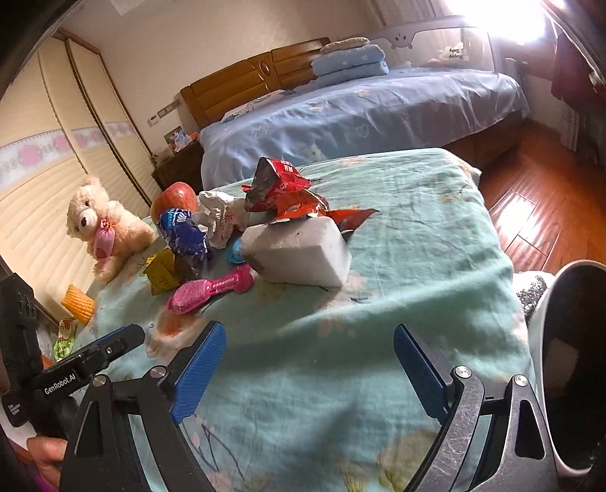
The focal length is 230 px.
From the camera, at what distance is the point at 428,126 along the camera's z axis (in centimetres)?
56.0

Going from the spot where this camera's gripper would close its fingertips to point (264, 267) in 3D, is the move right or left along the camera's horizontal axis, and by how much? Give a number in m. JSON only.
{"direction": "left", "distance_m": 0.036}

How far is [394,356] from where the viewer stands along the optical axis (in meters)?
0.125

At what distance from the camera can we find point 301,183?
0.939 ft

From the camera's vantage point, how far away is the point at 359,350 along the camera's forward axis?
0.440ft

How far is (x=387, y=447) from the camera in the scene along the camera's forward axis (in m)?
0.089

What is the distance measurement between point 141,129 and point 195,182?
0.947 metres

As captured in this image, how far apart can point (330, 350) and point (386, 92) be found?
26.94 inches

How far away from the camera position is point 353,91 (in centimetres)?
52.3

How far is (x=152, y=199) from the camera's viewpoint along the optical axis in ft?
5.082

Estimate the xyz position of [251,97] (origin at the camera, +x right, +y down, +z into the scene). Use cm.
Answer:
(-58.0, -168.2, 193.2)

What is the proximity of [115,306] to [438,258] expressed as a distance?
0.459 m

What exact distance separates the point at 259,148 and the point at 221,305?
1.287 ft

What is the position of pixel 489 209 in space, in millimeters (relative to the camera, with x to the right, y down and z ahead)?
(776, -217, 754)

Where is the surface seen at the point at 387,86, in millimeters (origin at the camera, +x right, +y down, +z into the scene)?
(239, -519, 526)

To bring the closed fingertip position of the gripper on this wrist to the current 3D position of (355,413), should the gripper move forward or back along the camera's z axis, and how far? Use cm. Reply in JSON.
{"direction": "back", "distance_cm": 2.0}

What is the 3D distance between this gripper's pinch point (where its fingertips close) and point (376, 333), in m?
0.042

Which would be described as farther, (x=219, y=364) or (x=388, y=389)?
(x=219, y=364)

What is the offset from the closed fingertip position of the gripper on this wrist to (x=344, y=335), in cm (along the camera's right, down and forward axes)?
(2.2, 1.1, 1.1)

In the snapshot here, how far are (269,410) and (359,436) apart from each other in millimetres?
59

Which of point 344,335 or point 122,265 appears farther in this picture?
point 122,265

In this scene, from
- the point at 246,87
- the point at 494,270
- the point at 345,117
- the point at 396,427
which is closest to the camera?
the point at 396,427

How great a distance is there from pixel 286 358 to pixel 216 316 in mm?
87

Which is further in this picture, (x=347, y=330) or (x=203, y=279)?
(x=203, y=279)

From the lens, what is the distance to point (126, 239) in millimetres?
383

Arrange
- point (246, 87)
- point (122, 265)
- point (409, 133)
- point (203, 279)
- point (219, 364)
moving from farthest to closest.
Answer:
1. point (246, 87)
2. point (409, 133)
3. point (122, 265)
4. point (203, 279)
5. point (219, 364)

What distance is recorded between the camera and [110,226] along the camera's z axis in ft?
1.109
